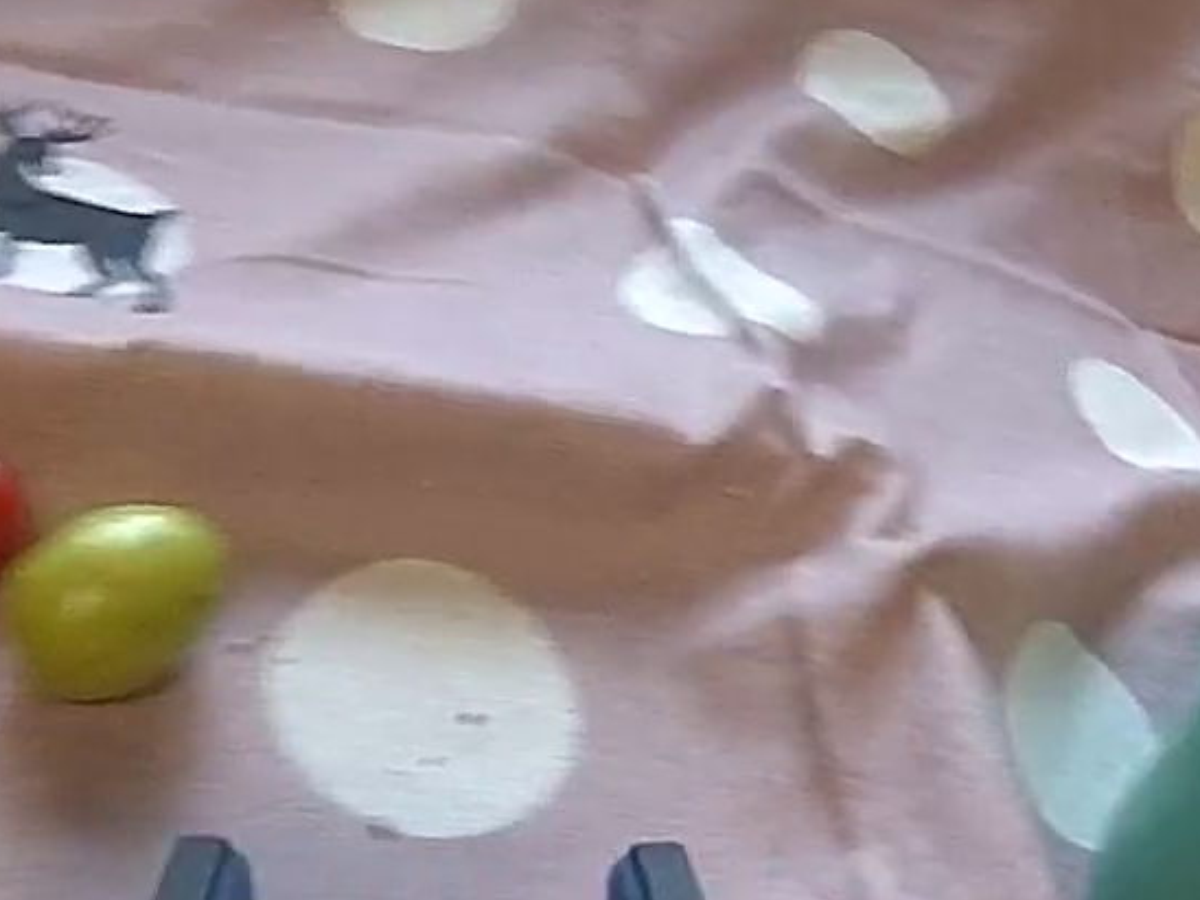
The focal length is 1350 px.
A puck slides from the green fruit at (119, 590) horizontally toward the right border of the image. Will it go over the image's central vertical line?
Yes.
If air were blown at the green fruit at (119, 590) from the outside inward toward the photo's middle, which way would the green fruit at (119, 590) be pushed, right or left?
Right.
